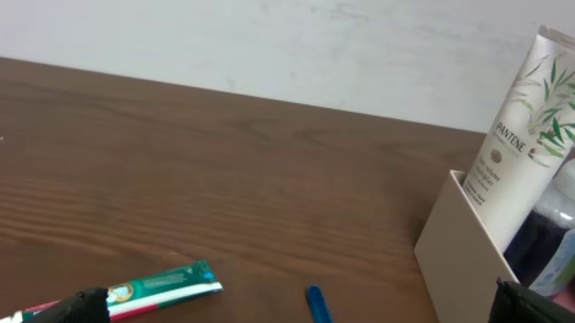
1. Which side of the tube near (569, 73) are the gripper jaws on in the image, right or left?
left
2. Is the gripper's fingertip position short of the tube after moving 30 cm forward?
no
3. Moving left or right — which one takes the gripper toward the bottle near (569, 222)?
right
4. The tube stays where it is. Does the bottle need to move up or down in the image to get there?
up
